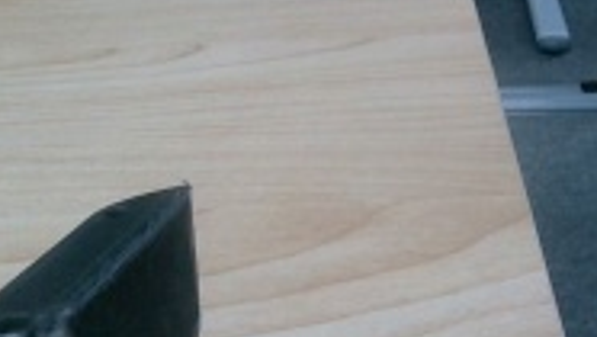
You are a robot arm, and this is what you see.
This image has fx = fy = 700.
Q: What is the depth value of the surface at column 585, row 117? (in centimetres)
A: 123.6 centimetres
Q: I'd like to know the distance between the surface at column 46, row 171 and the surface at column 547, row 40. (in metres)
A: 1.363 metres
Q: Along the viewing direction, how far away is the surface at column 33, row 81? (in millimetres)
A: 269 millimetres
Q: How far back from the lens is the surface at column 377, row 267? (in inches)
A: 6.9 inches
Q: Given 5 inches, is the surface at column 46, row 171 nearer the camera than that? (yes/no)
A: No
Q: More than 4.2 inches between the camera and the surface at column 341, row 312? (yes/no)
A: Yes
